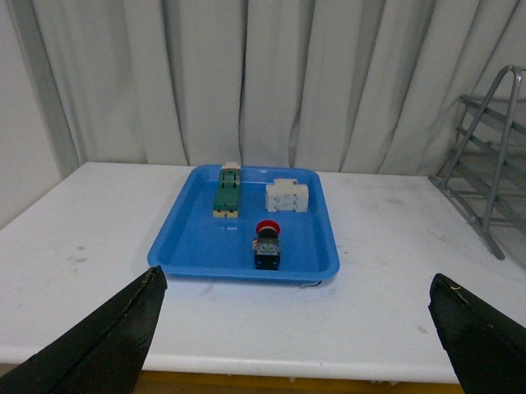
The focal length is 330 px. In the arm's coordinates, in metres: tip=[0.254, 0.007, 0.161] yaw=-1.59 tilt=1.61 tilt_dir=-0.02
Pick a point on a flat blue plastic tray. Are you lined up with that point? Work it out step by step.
Flat blue plastic tray: pixel (205, 246)
Going straight down, the gripper lands: below the picture
Offset right in the picture ≈ -0.088 m
Offset up in the picture ≈ 0.338 m
Picture right, in the arm's axes = (cos(yaw), sin(yaw)) = (cos(-1.59), sin(-1.59)) = (-0.019, -1.000)
Picture up, in the arm's axes = (-sin(yaw), cos(yaw)) = (1.000, -0.019)
Move = offset right · picture right + offset up · picture up = -0.088 · (-0.019, -1.000) + 0.338 · (1.000, -0.019) = (0.340, 0.082) m
Goal = tip + move = (0.254, 0.007) + (0.340, 0.082) = (0.594, 0.089) m
Distance to move = √(0.340² + 0.082²) = 0.350 m
Lined up (within 0.02 m)? 0.350 ≥ 0.02, so no
